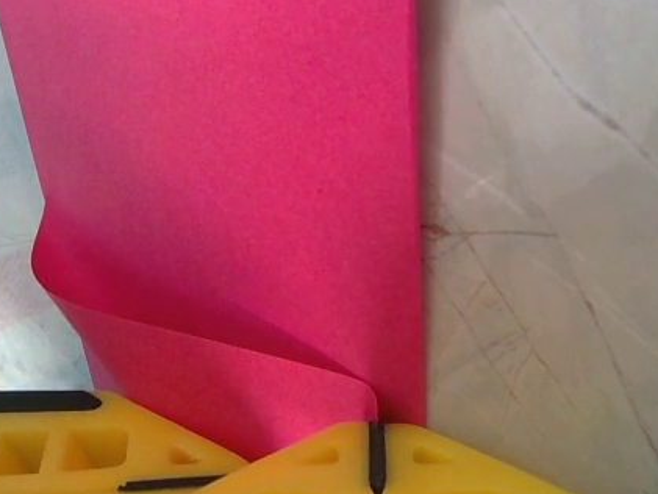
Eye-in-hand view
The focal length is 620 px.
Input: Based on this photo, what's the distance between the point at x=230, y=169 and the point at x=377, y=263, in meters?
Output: ~0.027 m.
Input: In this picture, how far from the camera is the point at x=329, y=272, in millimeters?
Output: ~85 mm.
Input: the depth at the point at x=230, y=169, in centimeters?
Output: ~9.0 cm.
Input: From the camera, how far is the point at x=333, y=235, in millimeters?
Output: ~82 mm.
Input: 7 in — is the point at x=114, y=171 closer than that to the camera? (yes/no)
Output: Yes.
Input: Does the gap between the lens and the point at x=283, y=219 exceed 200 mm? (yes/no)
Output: No.
